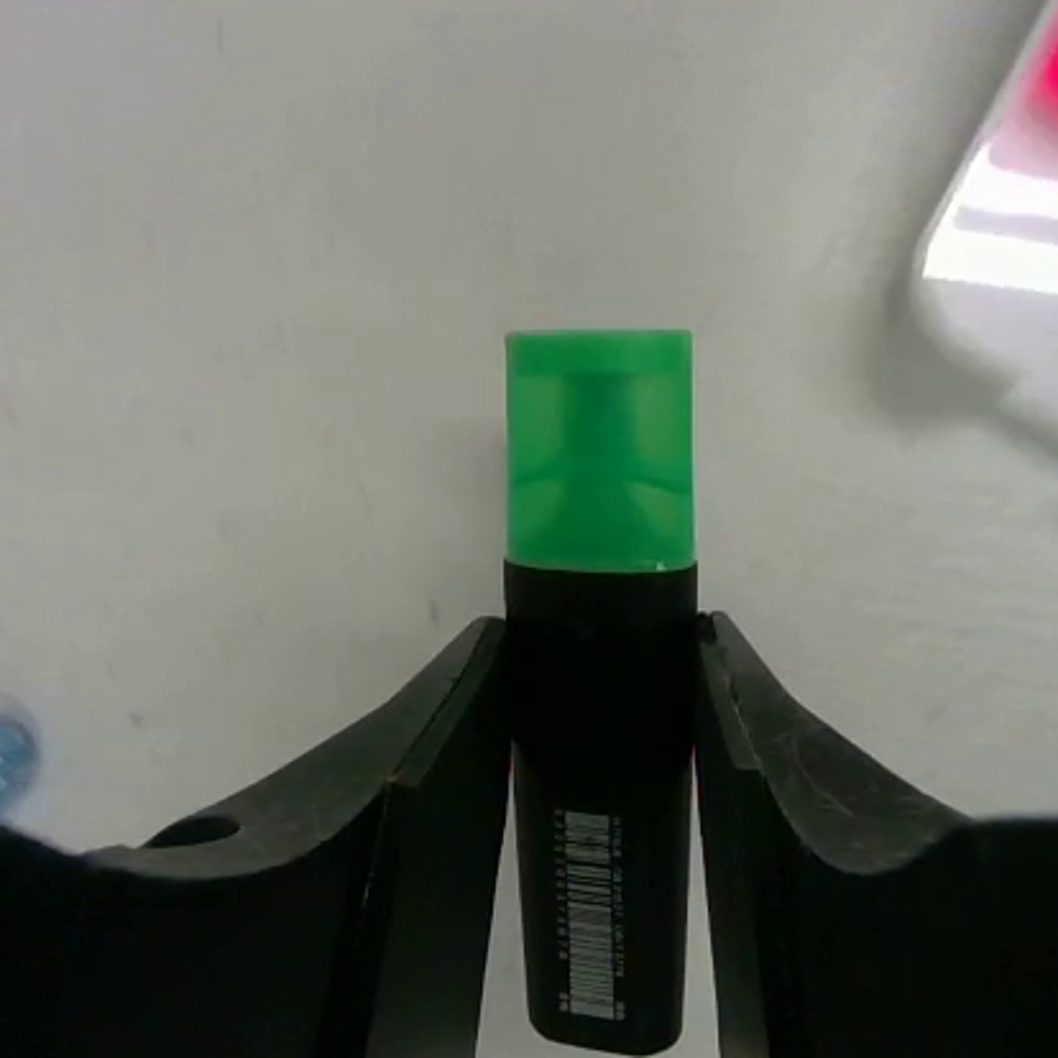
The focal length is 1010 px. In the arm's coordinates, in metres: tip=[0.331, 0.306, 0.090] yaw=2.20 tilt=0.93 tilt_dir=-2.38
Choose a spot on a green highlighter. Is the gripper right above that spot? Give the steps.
Green highlighter: pixel (601, 476)
Spot straight below the gripper: (606, 636)
Gap right in the picture ≈ 0.004 m
Gap up in the picture ≈ 0.021 m
Picture right, in the arm's axes = (cos(yaw), sin(yaw)) = (cos(2.20), sin(2.20)) = (-0.589, 0.808)
Picture up, in the arm's axes = (-sin(yaw), cos(yaw)) = (-0.808, -0.589)
Move = gap right · picture right + gap up · picture up = 0.004 · (-0.589, 0.808) + 0.021 · (-0.808, -0.589) = (-0.019, -0.009) m
New position = tip + move = (0.331, 0.306) + (-0.019, -0.009) = (0.312, 0.297) m
Distance to move = √((-0.019)² + (-0.009)²) = 0.021 m
Lined up (within 0.02 m)? 0.021 ≥ 0.02, so no
